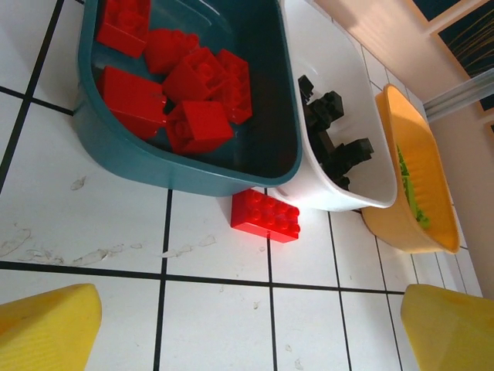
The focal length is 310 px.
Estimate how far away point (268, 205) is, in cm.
26.1
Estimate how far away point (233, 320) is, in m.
0.228
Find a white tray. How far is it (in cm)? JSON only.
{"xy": [325, 56], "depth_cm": 41.7}
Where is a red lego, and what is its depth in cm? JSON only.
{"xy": [261, 216], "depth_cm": 25.2}
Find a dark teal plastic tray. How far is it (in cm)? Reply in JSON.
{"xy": [263, 154], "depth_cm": 26.5}
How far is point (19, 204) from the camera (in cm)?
16.6
